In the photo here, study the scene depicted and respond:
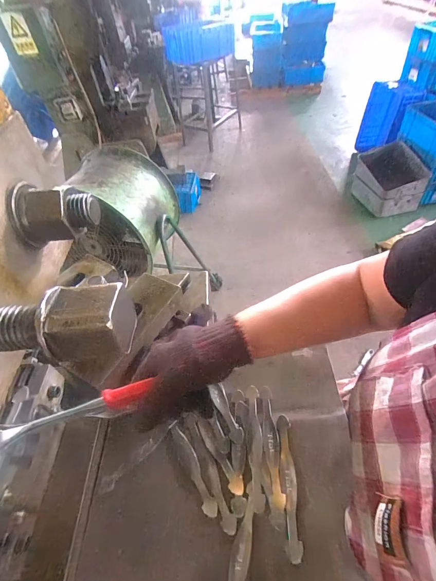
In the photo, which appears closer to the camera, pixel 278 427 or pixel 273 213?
pixel 278 427

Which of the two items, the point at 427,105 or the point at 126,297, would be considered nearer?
the point at 126,297

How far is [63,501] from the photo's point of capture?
35.4 cm

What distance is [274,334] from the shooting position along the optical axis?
13.85 inches

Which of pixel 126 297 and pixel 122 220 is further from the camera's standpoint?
pixel 122 220

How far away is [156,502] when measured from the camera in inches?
14.68

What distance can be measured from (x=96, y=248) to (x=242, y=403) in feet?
2.73

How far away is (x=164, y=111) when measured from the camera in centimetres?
242.0

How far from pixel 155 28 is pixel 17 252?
8.103 ft

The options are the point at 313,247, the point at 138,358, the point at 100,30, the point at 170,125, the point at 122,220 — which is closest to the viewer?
the point at 138,358

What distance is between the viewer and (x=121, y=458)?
396mm

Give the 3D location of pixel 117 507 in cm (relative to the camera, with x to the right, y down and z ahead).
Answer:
(-12.1, 26.3, 36.8)

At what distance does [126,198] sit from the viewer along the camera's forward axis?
97.6 centimetres

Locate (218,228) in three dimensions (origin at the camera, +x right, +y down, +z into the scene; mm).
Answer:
(5, -362, 1770)

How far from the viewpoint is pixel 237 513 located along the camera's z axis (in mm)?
350

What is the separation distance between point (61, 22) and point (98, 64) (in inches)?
7.25

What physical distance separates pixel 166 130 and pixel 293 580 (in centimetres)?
269.4

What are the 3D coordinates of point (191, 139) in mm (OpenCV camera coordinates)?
(-218, -1241, 2495)

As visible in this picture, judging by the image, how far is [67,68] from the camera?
1.29 m

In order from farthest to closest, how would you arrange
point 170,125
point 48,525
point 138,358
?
point 170,125, point 138,358, point 48,525

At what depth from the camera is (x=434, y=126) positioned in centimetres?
186.2

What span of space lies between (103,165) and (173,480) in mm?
945

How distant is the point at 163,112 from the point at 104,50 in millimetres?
1115
